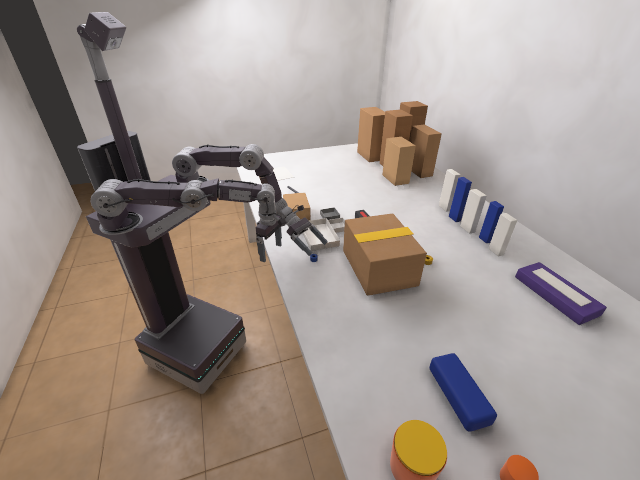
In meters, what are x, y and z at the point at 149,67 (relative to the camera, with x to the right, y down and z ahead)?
(-1.412, -1.429, 2.857)

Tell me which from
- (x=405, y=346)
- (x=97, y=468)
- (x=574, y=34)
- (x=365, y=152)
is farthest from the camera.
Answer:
(x=365, y=152)

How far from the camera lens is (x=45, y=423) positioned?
1.714 metres

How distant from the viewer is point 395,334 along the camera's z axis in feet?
4.123

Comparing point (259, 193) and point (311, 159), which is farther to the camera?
point (311, 159)

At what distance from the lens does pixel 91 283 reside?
255.2cm

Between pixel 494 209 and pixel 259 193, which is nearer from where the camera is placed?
pixel 259 193

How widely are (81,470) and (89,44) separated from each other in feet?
5.751

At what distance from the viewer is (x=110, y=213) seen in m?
1.206

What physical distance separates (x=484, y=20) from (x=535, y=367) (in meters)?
2.171

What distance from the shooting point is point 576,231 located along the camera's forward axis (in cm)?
190.9

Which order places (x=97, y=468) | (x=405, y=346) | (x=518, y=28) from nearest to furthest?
(x=405, y=346), (x=97, y=468), (x=518, y=28)

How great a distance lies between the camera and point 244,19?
9.477 feet

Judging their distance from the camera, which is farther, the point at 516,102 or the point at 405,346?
the point at 516,102

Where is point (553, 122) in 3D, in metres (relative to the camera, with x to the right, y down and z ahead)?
(1.301, -0.654, 1.921)

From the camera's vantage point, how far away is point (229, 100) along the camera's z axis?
3194 mm

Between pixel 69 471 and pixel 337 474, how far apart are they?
1.198m

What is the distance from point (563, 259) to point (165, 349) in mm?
2015

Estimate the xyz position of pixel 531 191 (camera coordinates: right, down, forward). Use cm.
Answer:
(130.8, -30.0, 213.3)

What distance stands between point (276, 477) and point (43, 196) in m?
2.668

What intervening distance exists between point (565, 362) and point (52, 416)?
230.6cm

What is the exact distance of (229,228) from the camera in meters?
3.173

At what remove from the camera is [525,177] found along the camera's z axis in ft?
7.072
